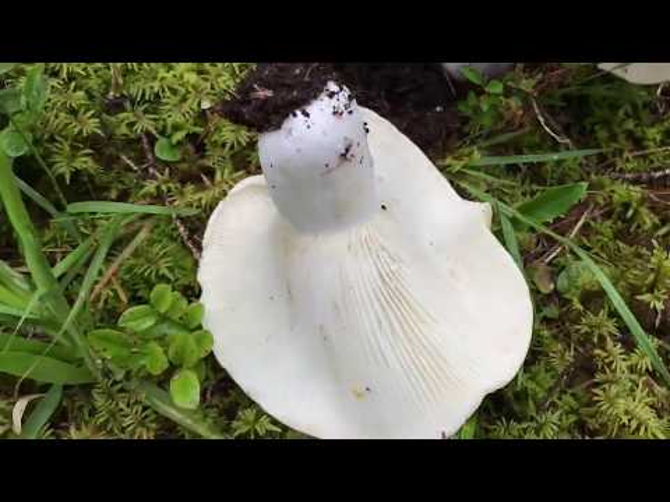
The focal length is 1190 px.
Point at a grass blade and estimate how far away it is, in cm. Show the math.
Pixel: (532, 158)
Edges: (468, 165), (602, 151)
Size in the image = √((602 - 468)² + (165 - 151)²) = 135 px
Real size ≈ 4.8 cm
Distance = focal length × real size / size in the image = 1190 × 4.8 / 135 = 42.3 cm
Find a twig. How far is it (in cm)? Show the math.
Pixel: (165, 198)
Edges: (141, 137), (196, 260)
Size in the image = √((196 - 141)² + (260 - 137)²) = 135 px
Real size ≈ 4.9 cm
Distance = focal length × real size / size in the image = 1190 × 4.9 / 135 = 43.2 cm
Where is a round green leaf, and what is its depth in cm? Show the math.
Pixel: (186, 389)
Edges: (183, 370), (189, 409)
Size in the image = √((189 - 183)² + (409 - 370)²) = 39 px
Real size ≈ 1.2 cm
Distance = focal length × real size / size in the image = 1190 × 1.2 / 39 = 36.6 cm
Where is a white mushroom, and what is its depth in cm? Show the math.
Pixel: (359, 283)
Edges: (258, 147), (462, 423)
Size in the image = √((462 - 258)² + (423 - 147)²) = 343 px
Real size ≈ 10.8 cm
Distance = focal length × real size / size in the image = 1190 × 10.8 / 343 = 37.5 cm
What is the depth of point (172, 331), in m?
0.38
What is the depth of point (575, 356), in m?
0.40
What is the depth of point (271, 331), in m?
0.38
